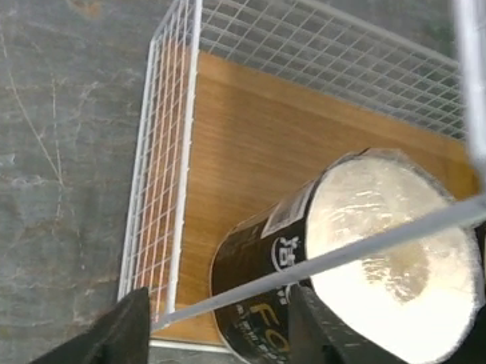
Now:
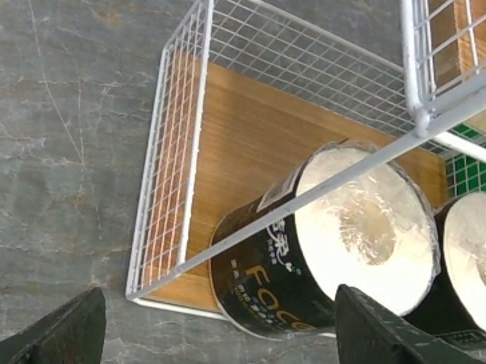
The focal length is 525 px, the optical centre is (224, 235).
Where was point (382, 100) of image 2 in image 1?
[407, 87]
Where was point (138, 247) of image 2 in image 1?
[127, 276]
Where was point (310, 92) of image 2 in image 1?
[323, 81]
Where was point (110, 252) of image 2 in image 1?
[95, 284]
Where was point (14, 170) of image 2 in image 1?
out of view
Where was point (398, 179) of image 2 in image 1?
[431, 193]
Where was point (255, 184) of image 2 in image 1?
[262, 194]
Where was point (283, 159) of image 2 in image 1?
[294, 161]
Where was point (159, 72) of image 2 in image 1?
[147, 68]
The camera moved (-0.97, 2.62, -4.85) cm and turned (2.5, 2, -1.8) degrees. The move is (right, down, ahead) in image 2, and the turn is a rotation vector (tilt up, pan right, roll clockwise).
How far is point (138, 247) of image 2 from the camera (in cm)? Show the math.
In image 1: (127, 276)
Lens distortion: small
Without the rotation = (127, 276) rotated by (-2.5, -2, 1.8) degrees = (106, 296)
Shift in y = 296 - 247 = 49 px
Pixels from centre = 296 - 235 = 61 px
Depth = (focal length · move down - pixels from centre · move ahead) / shift = (525 · 2.62 - 61 · (-4.85)) / 49 = (1375.5 - (-295.85)) / 49 = 1671.35 / 49 = 34.1 cm
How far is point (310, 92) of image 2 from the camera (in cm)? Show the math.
In image 1: (323, 81)
Lens distortion: small
Without the rotation = (323, 81) rotated by (-2.5, -2, 1.8) degrees = (307, 109)
Shift in y = 109 - 92 = 17 px
Pixels from centre = 109 - 235 = -126 px
Depth = (focal length · move down - pixels from centre · move ahead) / shift = (525 · 2.62 - (-126) · (-4.85)) / 17 = (1375.5 - 611.1) / 17 = 764.4 / 17 = 45.0 cm
